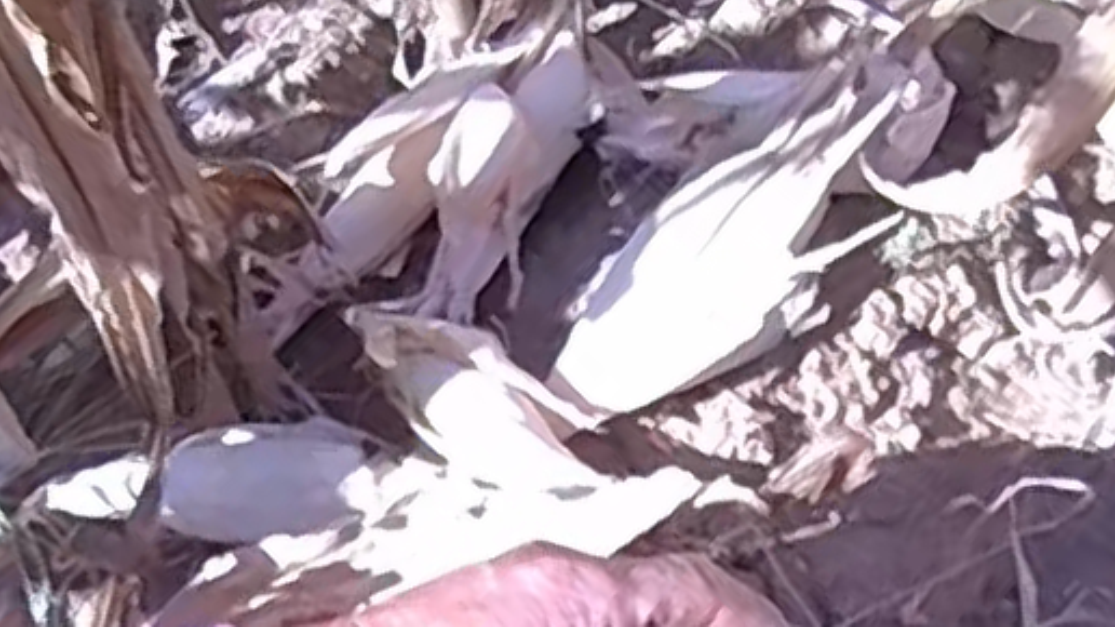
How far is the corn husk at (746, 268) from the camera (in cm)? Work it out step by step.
Edges: (847, 86), (599, 410)
Actual size ~ 25.2 cm
Size in pixels = sqrt((847 - 599)**2 + (410 - 86)**2) = 408 px
Focal length ~ 1390 px
Distance from the camera = focal length * actual size / size in pixels = 1390 * 25.2 / 408 = 85.9 cm
